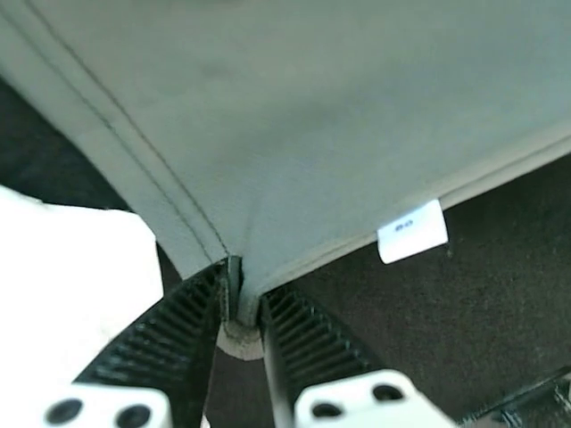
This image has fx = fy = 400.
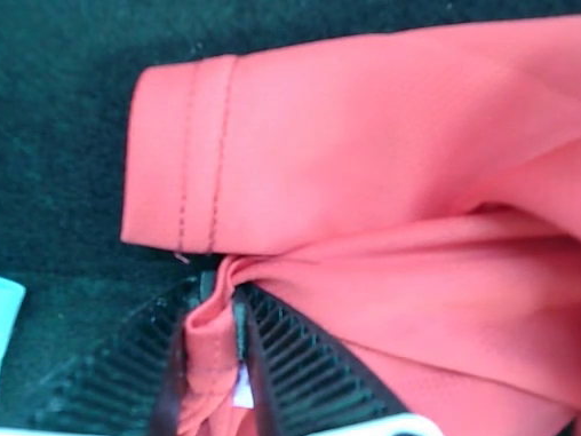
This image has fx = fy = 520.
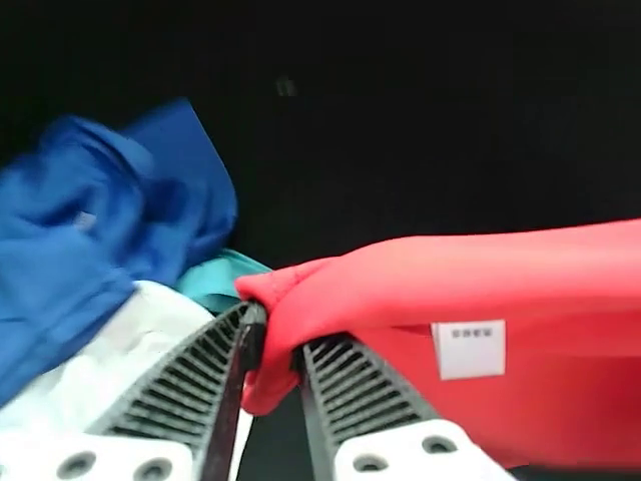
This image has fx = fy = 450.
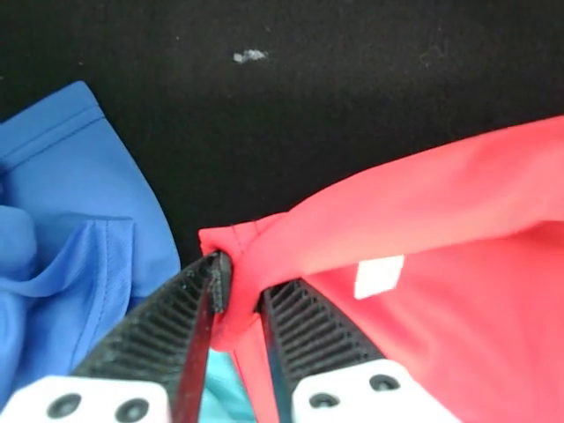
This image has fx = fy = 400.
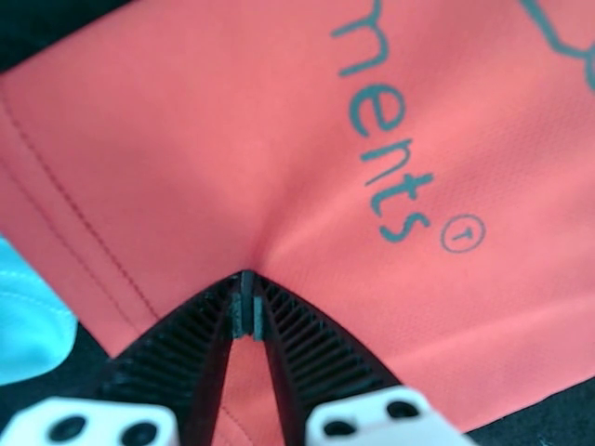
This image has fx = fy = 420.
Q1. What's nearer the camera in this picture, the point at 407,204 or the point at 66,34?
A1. It's the point at 66,34.

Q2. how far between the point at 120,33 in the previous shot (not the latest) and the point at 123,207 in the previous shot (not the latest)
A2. That's roughly 9.2 cm.

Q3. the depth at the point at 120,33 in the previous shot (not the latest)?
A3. Looks like 21.2 cm.

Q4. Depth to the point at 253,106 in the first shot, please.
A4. Looks like 15.5 cm.

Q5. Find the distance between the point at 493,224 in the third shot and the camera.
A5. The point at 493,224 in the third shot sits about 35.5 cm away.

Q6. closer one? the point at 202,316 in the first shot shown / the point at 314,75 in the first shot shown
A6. Closer: the point at 202,316 in the first shot shown

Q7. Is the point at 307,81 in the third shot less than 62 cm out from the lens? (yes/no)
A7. Yes.

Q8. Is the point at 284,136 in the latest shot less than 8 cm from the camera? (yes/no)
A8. No.

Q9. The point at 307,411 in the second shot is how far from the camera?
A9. Somewhere near 8.9 cm.

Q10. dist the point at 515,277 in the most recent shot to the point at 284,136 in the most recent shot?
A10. Best guess: 9.7 cm.

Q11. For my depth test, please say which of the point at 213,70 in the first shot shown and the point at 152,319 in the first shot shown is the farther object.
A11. The point at 213,70 in the first shot shown, I'd say.

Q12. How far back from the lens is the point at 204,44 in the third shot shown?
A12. 39.1 cm.

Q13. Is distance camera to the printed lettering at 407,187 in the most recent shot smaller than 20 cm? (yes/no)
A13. Yes.

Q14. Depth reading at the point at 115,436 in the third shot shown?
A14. The depth is 7.9 cm.

